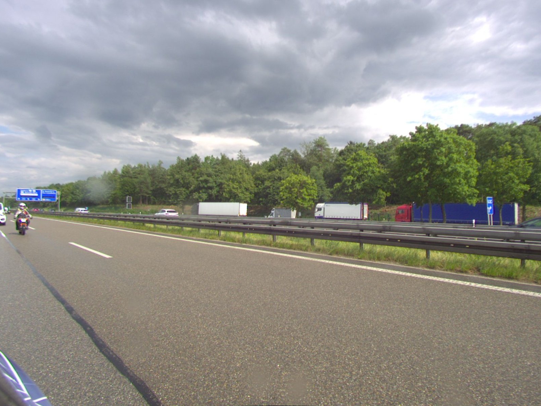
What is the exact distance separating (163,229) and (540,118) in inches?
3110

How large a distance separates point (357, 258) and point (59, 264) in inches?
315

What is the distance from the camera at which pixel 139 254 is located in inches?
433

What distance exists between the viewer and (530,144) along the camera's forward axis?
49.1m

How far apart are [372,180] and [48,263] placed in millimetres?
35891

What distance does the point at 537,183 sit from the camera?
157 ft

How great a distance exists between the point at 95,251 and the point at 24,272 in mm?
3946

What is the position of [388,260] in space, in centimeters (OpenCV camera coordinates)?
(304, 143, 859)

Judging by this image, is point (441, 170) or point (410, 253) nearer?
point (410, 253)

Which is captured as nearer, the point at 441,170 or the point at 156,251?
the point at 156,251

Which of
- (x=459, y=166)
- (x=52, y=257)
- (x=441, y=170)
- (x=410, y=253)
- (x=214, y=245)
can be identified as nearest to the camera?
(x=410, y=253)

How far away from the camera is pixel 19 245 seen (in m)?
14.4

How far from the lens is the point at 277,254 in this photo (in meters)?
10.2

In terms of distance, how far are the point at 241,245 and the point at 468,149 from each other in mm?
30724

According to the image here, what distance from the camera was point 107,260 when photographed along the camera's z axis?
31.7 ft

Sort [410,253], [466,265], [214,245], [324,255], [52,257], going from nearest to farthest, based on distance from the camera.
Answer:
[466,265], [410,253], [324,255], [52,257], [214,245]

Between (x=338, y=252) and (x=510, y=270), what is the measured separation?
4.21m

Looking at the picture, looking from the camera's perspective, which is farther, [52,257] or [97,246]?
[97,246]

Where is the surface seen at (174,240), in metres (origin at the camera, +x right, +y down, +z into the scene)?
(-4.36, 1.65, 15.46)

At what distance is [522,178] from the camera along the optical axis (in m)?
33.1

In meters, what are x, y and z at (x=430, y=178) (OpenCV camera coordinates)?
(18.15, -2.65, 37.71)

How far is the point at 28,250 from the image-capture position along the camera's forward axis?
12.6 m

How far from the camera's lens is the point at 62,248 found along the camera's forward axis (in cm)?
1283
